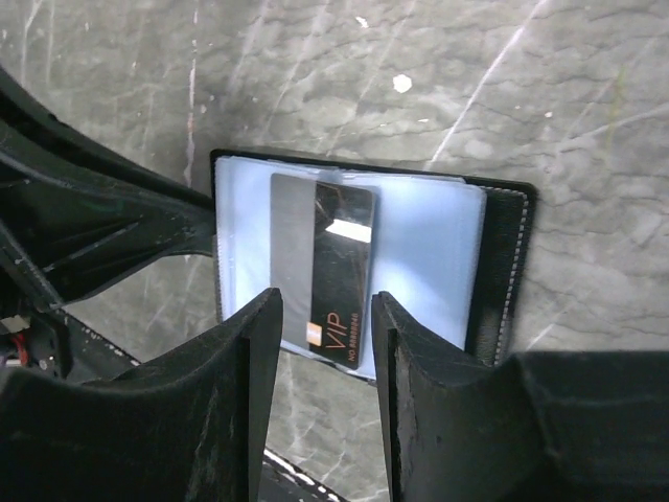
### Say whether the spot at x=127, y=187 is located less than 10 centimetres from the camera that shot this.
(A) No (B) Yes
(A) No

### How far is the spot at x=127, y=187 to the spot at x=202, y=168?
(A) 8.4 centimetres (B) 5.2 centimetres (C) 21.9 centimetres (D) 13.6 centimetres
(B) 5.2 centimetres

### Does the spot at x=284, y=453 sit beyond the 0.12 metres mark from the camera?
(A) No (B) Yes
(B) Yes

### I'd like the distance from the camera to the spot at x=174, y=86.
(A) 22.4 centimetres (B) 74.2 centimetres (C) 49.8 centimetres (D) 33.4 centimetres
(A) 22.4 centimetres

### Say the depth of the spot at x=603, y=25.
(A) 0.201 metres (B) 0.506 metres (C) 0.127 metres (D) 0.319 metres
(C) 0.127 metres

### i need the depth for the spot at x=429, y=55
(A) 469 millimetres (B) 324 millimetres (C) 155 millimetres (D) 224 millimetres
(C) 155 millimetres

